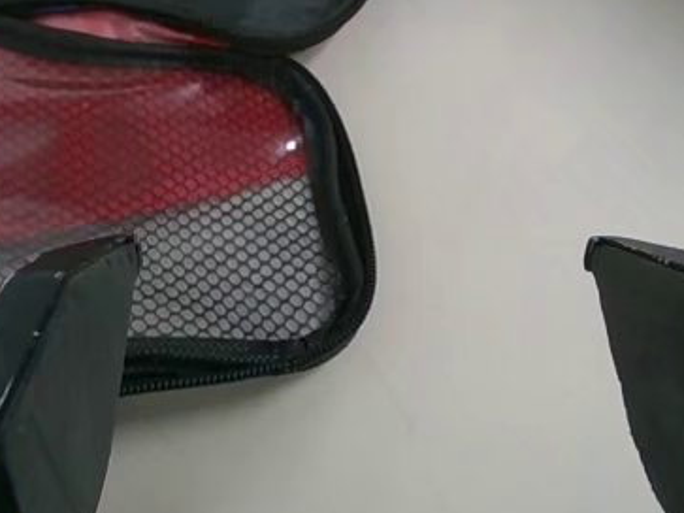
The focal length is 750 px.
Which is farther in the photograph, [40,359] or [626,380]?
[626,380]

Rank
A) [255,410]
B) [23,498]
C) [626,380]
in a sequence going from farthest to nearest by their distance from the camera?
1. [255,410]
2. [626,380]
3. [23,498]

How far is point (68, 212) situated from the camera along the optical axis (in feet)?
0.669

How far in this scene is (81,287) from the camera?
0.079 metres

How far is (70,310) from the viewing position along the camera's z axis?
0.075 m

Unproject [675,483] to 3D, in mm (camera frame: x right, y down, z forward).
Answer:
(37, 25, 85)

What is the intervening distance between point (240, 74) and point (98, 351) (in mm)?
166

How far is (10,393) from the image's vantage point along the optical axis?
2.43 inches

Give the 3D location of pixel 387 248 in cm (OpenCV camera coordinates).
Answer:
(1.3, -0.3, 21.5)

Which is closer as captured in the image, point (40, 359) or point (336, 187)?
point (40, 359)

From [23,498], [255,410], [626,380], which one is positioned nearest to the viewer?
[23,498]

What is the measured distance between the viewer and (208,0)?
243 millimetres

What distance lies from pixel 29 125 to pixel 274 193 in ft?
0.247

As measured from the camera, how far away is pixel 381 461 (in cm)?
18.1

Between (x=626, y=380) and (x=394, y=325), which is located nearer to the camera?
(x=626, y=380)

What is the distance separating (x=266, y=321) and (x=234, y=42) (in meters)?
0.092

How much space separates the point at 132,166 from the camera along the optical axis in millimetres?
214

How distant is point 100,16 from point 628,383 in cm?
20.1

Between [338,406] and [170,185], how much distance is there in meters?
0.079

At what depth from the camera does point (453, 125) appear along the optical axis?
23.9 centimetres

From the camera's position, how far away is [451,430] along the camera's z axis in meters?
0.186

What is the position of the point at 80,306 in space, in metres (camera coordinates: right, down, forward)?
(-0.028, 0.005, 0.078)
